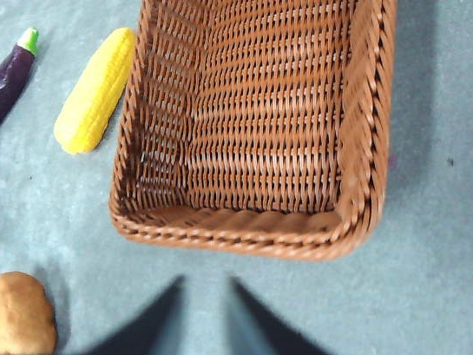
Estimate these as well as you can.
From the current fingertip position, the wicker basket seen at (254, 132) is reached by moving 3.5 centimeters to the right, 1.6 centimeters up and 19.2 centimeters forward.
To line the gripper up with the yellow corn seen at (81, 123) in its own frame, it must move 1.1 centimeters up.
The remaining forward travel before the fingers are even with the yellow corn is 26.3 centimeters.
The arm's lateral step to align the jaws with the yellow corn is 12.3 centimeters to the left.
